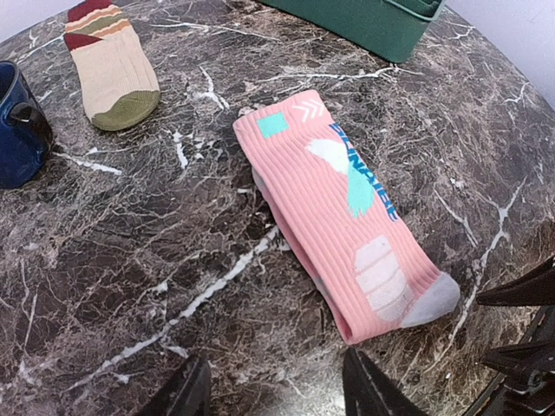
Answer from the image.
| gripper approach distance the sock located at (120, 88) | 0.220 metres. |
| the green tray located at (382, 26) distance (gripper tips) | 0.358 metres. |
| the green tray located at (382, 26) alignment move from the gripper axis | Right: 0.131 metres; up: 0.165 metres. |
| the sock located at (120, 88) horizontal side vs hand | Left. |
